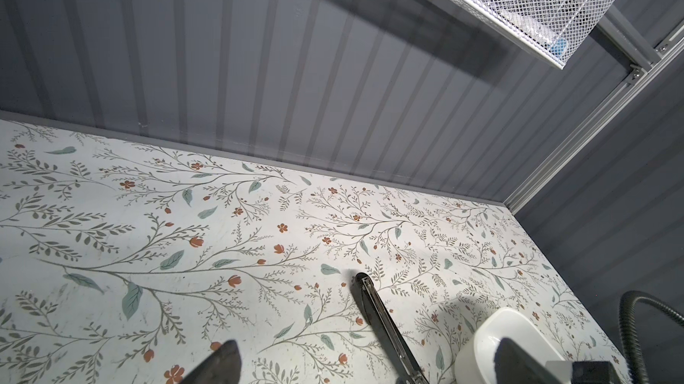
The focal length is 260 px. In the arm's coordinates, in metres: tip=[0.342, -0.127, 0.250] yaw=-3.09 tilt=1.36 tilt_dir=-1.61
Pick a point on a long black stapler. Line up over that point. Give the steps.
Long black stapler: pixel (381, 322)
Spot straight below the gripper: below the image
Error right in the image ≈ 0.110 m
Error up in the image ≈ 0.135 m
Image right, in the arm's axes = (cos(yaw), sin(yaw)) = (cos(-3.09), sin(-3.09)) = (-0.999, -0.052)
Image up, in the arm's axes = (-sin(yaw), cos(yaw)) = (0.052, -0.999)
Move = error right × image right + error up × image up = 0.110 × (-0.999, -0.052) + 0.135 × (0.052, -0.999) = (-0.103, -0.141) m
Goal = tip + move = (0.342, -0.127) + (-0.103, -0.141) = (0.239, -0.268) m
Length of the move = √((-0.103)² + (-0.141)²) = 0.175 m
Lined up to begin with (within 0.02 m)? 0.175 ≥ 0.02, so no
